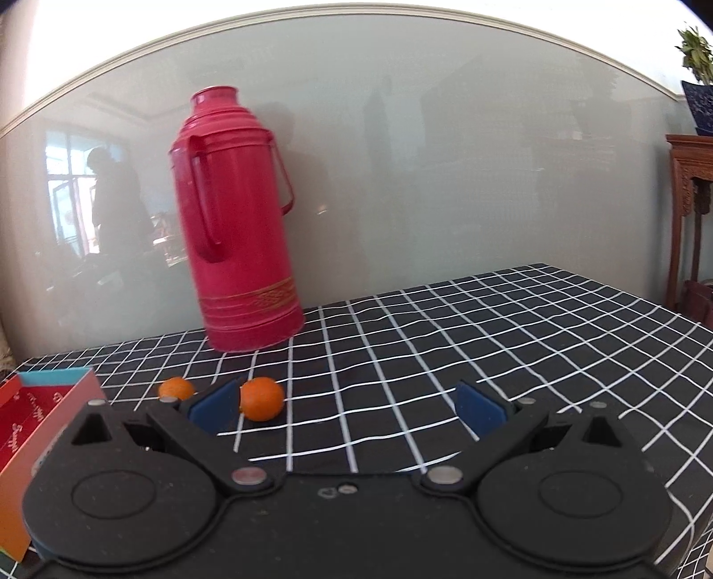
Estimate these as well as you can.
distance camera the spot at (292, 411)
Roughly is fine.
29cm

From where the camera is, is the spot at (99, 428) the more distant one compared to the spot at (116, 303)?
No

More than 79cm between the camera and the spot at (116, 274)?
No

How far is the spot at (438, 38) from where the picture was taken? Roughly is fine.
46cm

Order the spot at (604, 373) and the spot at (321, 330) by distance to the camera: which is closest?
The spot at (604, 373)

